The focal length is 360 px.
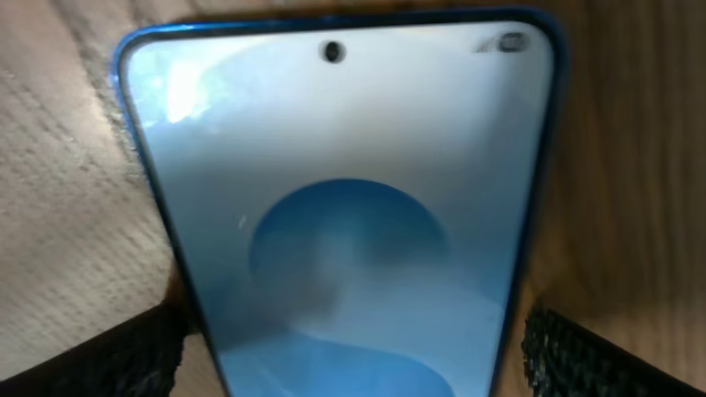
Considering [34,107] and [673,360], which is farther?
[673,360]

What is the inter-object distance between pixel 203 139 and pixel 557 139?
0.072 metres

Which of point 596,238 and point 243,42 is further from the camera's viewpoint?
point 596,238

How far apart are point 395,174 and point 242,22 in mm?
39

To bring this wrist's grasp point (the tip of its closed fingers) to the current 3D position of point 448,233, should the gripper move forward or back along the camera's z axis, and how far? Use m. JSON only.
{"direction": "back", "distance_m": 0.017}

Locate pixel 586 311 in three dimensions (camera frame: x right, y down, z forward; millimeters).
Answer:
(65, 32, 100)

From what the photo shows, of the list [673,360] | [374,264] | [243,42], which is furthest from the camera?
[673,360]

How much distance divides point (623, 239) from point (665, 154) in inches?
0.88

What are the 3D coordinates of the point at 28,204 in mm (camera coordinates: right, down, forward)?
(-74, 1, 80)

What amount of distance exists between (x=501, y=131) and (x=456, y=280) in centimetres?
3.6

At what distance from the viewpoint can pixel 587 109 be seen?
0.073 m

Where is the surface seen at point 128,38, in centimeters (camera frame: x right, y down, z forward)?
(-4.1, -2.9, 6.4)

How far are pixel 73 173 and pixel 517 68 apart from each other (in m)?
0.093

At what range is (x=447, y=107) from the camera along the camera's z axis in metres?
0.066

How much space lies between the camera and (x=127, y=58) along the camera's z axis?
63mm

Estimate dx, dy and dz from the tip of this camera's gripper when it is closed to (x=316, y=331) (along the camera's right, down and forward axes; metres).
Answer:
(-0.009, 0.000, -0.004)

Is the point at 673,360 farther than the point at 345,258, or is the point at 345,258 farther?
the point at 673,360

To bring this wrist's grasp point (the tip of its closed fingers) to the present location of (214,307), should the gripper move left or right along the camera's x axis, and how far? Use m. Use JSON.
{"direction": "left", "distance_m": 0.033}

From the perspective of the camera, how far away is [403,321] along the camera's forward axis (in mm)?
90

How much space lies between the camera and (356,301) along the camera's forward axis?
0.284ft

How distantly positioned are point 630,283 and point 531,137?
0.059 meters

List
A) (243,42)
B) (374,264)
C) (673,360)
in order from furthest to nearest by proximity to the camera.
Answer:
(673,360) > (374,264) > (243,42)

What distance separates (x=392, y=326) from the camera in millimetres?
91

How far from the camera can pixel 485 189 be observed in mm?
74

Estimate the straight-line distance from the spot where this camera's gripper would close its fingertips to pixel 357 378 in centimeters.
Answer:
1.7

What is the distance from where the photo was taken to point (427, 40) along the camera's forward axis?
0.201ft

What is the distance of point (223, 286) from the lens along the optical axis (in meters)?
0.084
